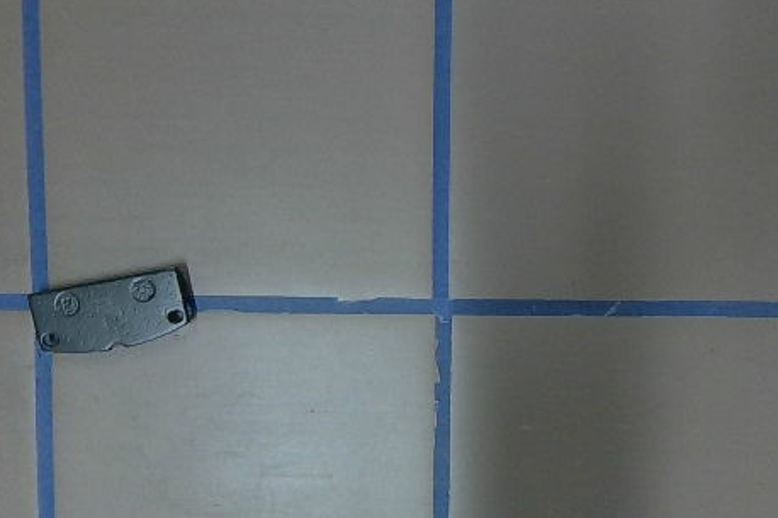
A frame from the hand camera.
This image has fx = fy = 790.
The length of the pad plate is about 9.2 centimetres.
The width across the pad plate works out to 4.2 centimetres.
